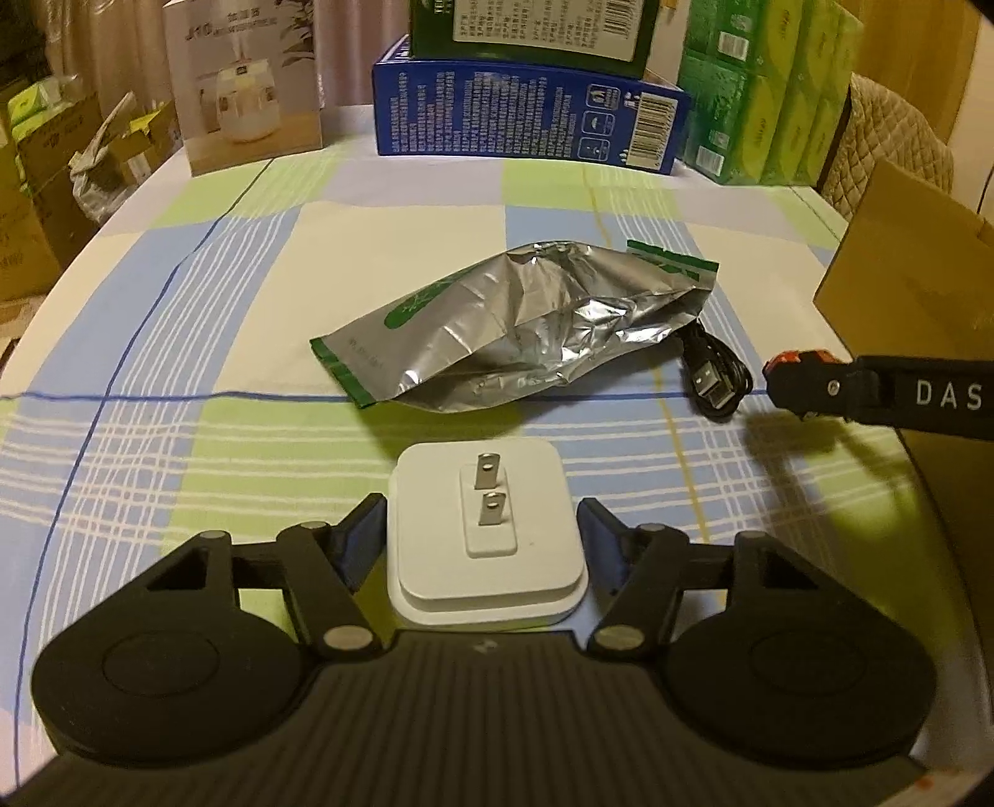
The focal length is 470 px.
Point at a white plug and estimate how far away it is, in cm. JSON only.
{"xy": [484, 544], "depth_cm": 12.2}
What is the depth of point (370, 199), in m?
0.31
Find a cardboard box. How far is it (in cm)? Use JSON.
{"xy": [433, 107], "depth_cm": 33.6}
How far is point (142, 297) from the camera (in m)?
0.23
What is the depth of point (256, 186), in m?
0.33
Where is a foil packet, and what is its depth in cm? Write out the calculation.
Location: (519, 323)
Opposite edges: (494, 256), (547, 388)
Apparent size = √((547 − 494)² + (388 − 256)²) = 142 px
Actual size ≈ 6.0 cm
Distance = focal length × actual size ÷ apparent size = 470 × 6.0 ÷ 142 = 19.9 cm
